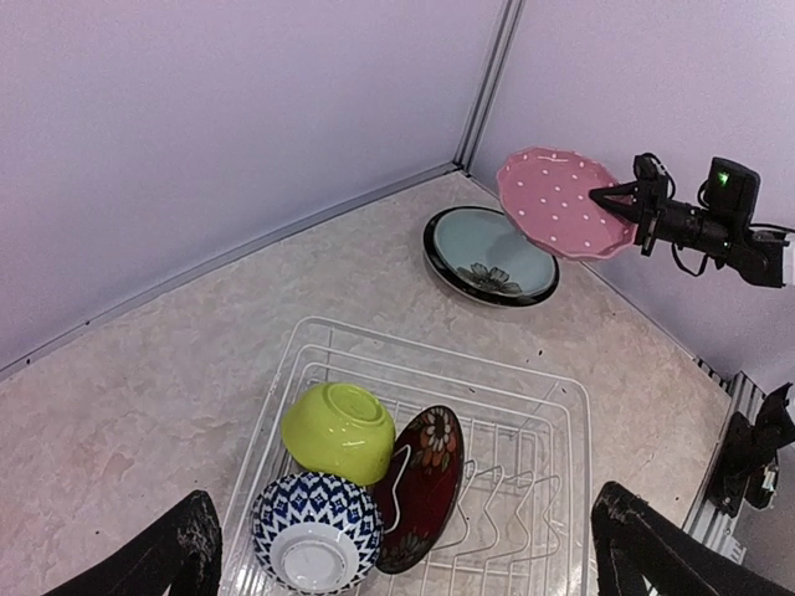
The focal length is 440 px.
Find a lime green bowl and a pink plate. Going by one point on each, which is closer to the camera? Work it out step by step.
Lime green bowl: pixel (338, 428), depth ≈ 35.6 cm
Pink plate: pixel (544, 183), depth ≈ 53.7 cm
Comparison: 35.6 < 53.7
Closer to the camera: lime green bowl
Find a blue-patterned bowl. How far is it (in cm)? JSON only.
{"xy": [316, 524], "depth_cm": 29.2}
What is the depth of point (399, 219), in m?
0.733
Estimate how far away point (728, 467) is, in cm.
49.6
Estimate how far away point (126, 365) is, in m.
0.460
